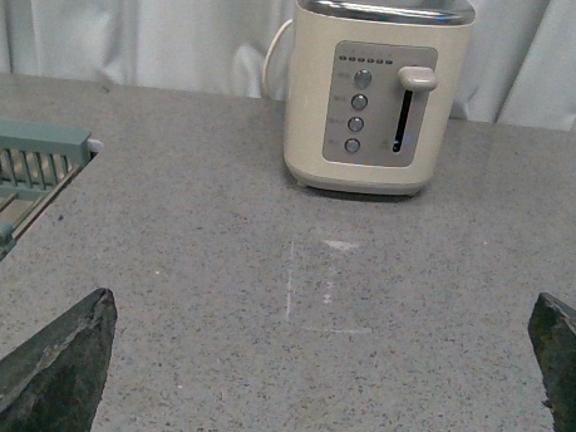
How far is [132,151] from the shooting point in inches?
22.19

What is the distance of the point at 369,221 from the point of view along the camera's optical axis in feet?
1.558

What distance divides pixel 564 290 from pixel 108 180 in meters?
0.429

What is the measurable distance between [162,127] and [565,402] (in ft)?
1.946

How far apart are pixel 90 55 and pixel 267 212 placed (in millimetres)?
429

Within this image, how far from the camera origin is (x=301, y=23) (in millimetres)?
428

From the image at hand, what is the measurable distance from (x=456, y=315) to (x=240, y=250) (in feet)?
0.582

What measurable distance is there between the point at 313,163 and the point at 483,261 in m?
0.174

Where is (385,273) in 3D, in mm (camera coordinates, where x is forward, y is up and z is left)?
(411, -46, -79)

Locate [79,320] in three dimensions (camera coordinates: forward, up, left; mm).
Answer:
(85, -18, 36)

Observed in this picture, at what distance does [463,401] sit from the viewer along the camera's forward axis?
311 mm

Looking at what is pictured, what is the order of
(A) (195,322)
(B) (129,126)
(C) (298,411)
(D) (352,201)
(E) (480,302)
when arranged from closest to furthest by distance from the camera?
(C) (298,411), (A) (195,322), (E) (480,302), (D) (352,201), (B) (129,126)

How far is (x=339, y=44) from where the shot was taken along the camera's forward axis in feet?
1.349

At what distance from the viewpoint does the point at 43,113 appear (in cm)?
63.9

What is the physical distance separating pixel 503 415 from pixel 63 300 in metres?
0.304

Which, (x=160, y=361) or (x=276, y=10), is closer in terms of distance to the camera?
(x=160, y=361)

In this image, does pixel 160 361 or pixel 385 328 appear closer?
pixel 160 361

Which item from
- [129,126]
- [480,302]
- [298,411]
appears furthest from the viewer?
[129,126]

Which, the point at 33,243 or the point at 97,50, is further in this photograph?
the point at 97,50

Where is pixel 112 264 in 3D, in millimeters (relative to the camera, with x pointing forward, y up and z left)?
(395, -38, 140)

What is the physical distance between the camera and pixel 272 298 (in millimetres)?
375

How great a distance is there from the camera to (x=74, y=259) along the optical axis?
0.398m

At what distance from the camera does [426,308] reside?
38.0 cm
